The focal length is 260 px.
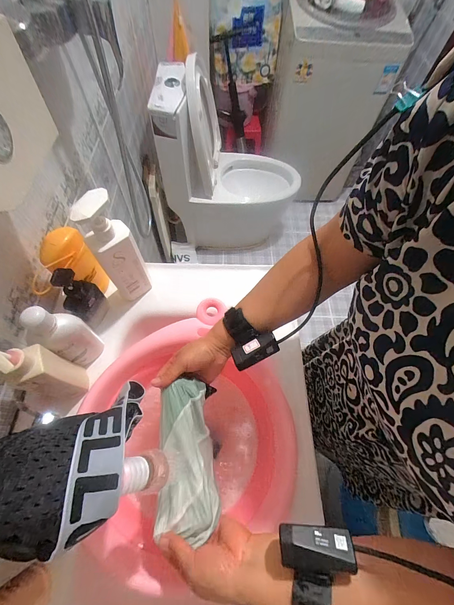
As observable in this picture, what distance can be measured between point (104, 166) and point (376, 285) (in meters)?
0.79

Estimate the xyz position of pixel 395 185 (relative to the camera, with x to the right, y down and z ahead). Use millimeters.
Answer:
(144, -101, 224)

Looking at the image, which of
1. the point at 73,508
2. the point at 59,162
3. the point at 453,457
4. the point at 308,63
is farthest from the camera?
the point at 308,63

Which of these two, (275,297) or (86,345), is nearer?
(275,297)

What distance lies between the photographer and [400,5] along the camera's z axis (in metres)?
1.11

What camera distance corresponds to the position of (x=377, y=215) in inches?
9.73

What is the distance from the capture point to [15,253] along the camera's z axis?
42.2 centimetres

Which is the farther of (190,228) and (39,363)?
(190,228)

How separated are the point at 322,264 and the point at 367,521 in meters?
0.87

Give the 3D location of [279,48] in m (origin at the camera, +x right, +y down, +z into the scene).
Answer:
(0.237, -1.139, 1.169)

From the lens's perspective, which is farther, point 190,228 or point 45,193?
point 190,228

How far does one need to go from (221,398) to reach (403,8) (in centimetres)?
175.5

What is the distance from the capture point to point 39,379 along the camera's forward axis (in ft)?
1.19

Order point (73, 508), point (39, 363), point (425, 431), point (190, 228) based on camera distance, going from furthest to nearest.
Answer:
1. point (190, 228)
2. point (39, 363)
3. point (425, 431)
4. point (73, 508)

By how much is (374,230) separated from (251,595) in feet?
1.28

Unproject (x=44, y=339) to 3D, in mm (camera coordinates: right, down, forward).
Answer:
(-271, 55, 389)

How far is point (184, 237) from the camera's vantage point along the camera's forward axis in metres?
1.57

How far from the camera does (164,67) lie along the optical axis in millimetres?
997

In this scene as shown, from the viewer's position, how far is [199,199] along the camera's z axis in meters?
1.25

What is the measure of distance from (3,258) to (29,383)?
194 mm

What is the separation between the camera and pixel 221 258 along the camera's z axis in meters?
1.59

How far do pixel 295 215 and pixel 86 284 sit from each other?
143.1 cm

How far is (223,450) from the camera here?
51.3 cm
